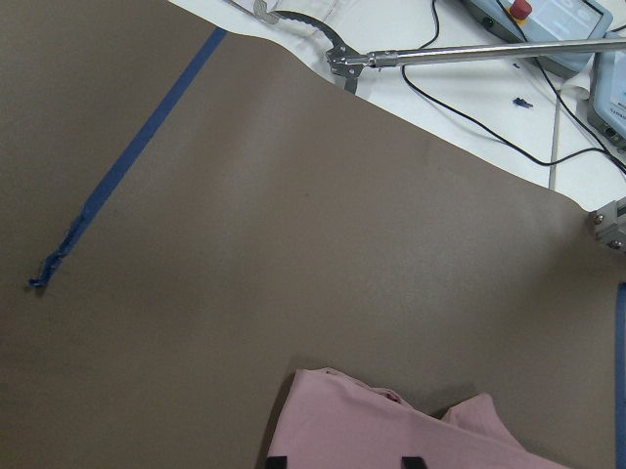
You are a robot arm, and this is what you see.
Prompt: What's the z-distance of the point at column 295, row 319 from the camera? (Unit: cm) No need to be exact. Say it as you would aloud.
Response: twenty-nine centimetres

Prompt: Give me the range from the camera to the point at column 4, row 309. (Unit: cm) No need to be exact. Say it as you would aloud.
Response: twenty-five centimetres

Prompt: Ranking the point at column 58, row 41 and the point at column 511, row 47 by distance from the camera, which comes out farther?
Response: the point at column 511, row 47

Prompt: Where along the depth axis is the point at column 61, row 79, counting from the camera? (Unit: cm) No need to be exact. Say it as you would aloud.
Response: thirty-two centimetres

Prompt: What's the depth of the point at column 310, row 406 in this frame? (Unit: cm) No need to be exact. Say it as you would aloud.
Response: twenty-seven centimetres

